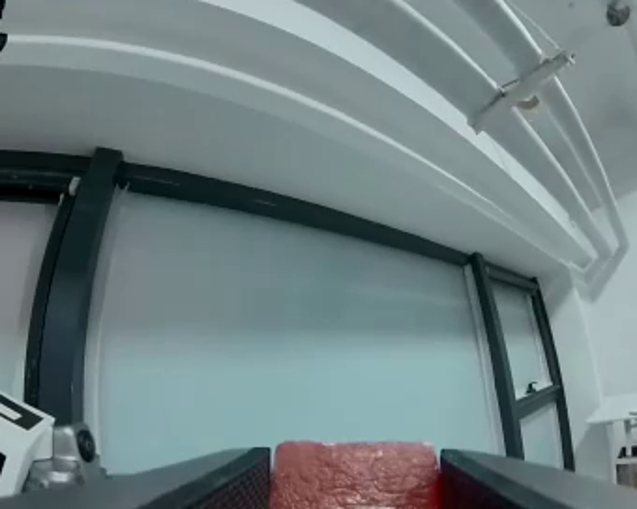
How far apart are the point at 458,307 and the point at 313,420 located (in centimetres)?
94.9

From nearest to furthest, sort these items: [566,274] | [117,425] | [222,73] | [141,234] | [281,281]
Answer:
[117,425] → [222,73] → [141,234] → [281,281] → [566,274]

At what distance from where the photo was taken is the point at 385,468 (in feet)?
0.279

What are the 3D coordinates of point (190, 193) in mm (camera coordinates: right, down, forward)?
(-390, -194, 858)

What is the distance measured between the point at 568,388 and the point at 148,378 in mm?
2416

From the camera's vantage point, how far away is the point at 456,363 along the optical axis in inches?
44.81

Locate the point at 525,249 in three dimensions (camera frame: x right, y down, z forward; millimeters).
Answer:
(1178, -74, 1408)

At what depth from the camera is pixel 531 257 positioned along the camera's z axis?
4.883ft

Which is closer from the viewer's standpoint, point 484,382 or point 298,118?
point 298,118

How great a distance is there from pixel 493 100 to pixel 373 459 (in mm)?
1146

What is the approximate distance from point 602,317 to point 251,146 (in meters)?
3.189

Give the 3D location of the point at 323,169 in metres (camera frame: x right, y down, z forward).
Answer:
(0.012, -0.263, 0.888)

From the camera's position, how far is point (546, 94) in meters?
0.811

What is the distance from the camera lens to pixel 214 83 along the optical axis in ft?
2.171

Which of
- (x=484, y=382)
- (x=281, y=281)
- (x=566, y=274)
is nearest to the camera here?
(x=281, y=281)

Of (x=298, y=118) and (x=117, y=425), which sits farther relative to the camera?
(x=298, y=118)

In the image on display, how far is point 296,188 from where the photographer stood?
0.957 m

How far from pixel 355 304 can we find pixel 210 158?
2.192ft

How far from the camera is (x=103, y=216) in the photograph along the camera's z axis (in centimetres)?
65.9

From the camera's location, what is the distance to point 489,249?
4.611 ft

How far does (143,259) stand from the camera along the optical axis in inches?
29.16

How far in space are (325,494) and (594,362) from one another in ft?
7.666

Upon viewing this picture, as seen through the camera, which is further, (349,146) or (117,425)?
(349,146)
